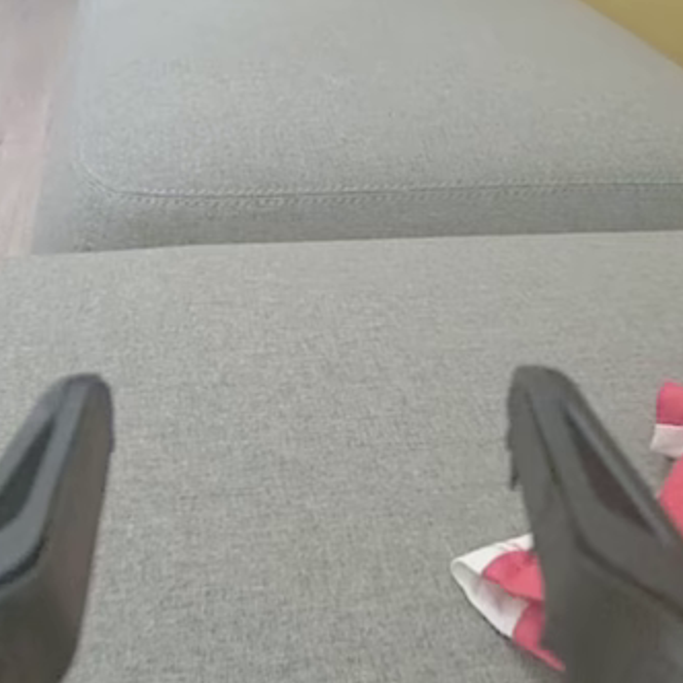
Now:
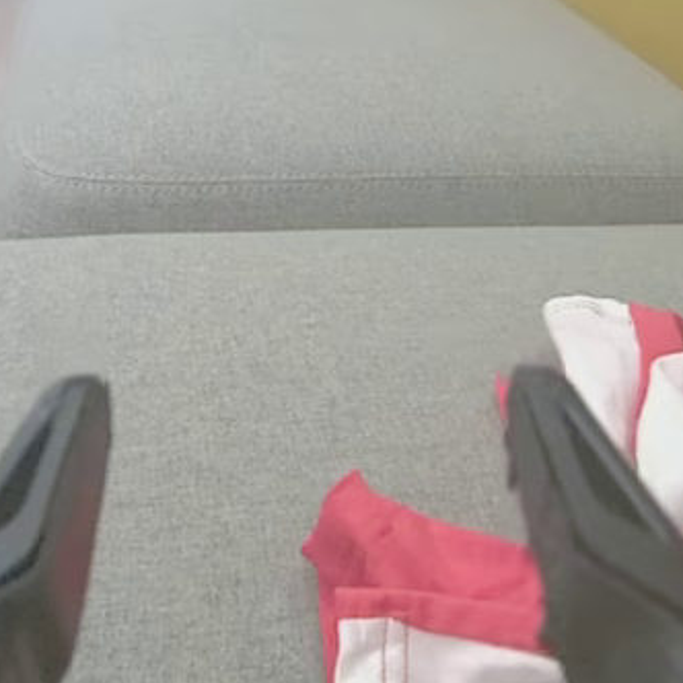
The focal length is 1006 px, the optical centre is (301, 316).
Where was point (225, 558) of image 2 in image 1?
[312, 543]
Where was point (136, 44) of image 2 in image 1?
[191, 63]
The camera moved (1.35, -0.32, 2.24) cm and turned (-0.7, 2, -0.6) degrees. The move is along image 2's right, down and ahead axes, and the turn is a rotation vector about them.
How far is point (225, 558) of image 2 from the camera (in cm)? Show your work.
Match in image 1: (312, 543)
Lens distortion: small
Without the rotation = (312, 543) rotated by (0.7, -2, 0.6) degrees = (275, 530)
Shift in x = 275 - 225 = 50 px
Pixels from centre = 275 - 301 = -26 px
Depth = (focal length × move right - pixels from centre × move ahead) / shift = (1006 × 1.35 - (-26) × 2.24) / 50 = (1358.1 - (-58.24)) / 50 = 1416.34 / 50 = 28.3 cm
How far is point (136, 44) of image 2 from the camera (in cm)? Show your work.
Match in image 1: (191, 63)
Lens distortion: small
Without the rotation = (191, 63) rotated by (0.7, -2, 0.6) degrees = (158, 47)
Shift in x = 158 - 136 = 22 px
Pixels from centre = 158 - 301 = -143 px
Depth = (focal length × move right - pixels from centre × move ahead) / shift = (1006 × 1.35 - (-143) × 2.24) / 22 = (1358.1 - (-320.32)) / 22 = 1678.42 / 22 = 76.3 cm
